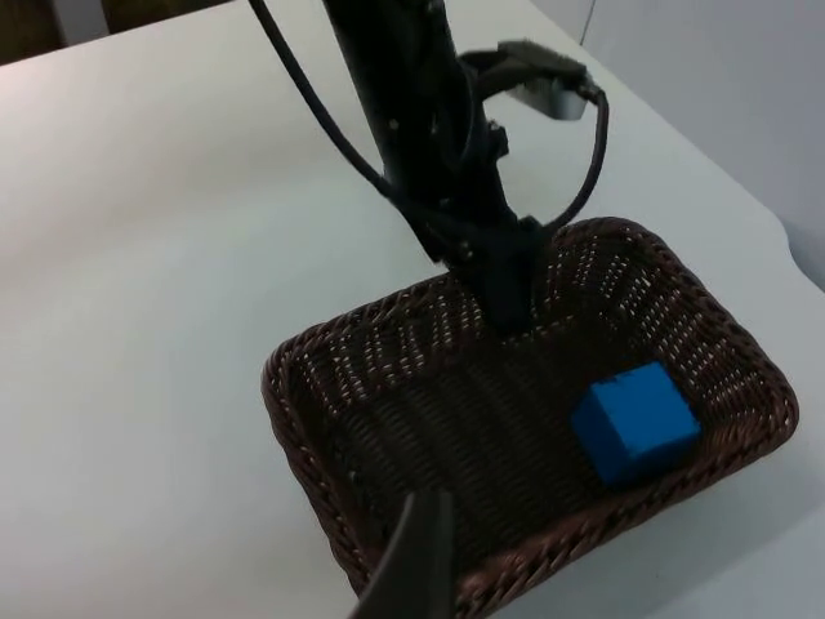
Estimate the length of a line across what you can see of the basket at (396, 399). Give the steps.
Physical size ≈ 18.9 cm
Edge pixels: (450, 276), (603, 543)
Apparent size = √((603 − 450)² + (543 − 276)²) = 308 px
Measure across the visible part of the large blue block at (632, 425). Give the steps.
Physical size ≈ 6.7 cm
Edge pixels: (587, 450), (682, 399)
Apparent size = √((682 − 587)² + (450 − 399)²) = 108 px
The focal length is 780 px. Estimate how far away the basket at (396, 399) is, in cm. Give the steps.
Distance from the camera = focal length × physical size ÷ apparent size = 780 × 18.9 ÷ 308 = 47.9 cm
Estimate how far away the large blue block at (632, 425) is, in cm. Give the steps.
Distance from the camera = focal length × physical size ÷ apparent size = 780 × 6.7 ÷ 108 = 48.4 cm
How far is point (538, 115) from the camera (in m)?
0.72
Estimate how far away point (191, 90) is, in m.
0.70
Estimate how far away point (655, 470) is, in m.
0.50
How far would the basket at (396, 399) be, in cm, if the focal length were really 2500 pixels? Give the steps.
Distance from the camera = focal length × physical size ÷ apparent size = 2500 × 18.9 ÷ 308 = 153.4 cm
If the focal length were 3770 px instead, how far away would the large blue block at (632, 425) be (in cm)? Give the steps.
Distance from the camera = focal length × physical size ÷ apparent size = 3770 × 6.7 ÷ 108 = 233.9 cm
